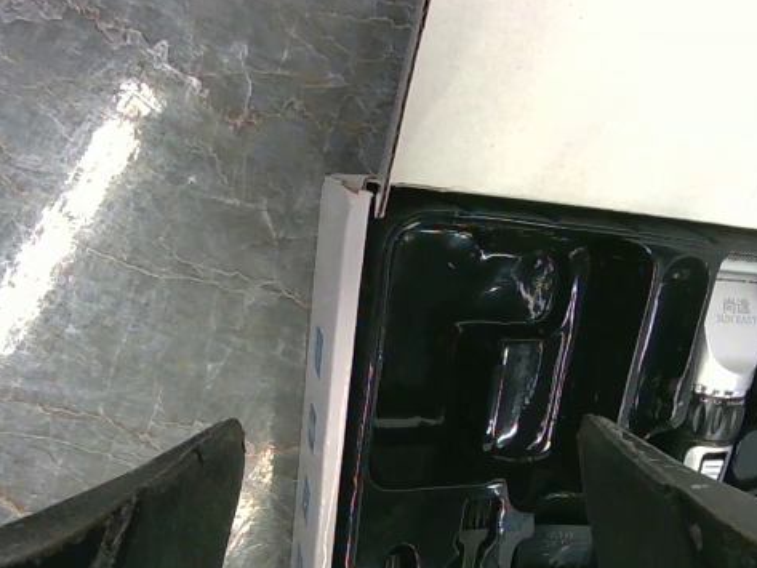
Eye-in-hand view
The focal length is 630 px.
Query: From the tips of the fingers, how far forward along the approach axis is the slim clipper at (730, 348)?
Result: 9 cm.
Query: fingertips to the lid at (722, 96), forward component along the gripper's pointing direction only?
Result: 10 cm.
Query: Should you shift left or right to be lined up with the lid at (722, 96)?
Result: Right.
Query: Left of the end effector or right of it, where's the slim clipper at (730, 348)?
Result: Right.
